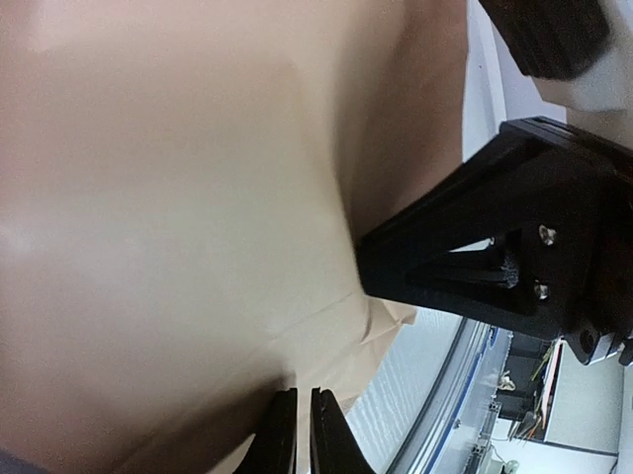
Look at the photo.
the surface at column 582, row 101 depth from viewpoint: 72 mm.
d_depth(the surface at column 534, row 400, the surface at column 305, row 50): 758 mm.
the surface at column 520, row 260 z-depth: 99 mm.
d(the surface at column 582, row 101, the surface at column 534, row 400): 1186 mm.
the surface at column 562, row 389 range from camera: 3636 mm.
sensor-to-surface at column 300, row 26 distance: 83 mm.
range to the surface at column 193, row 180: 67 mm.
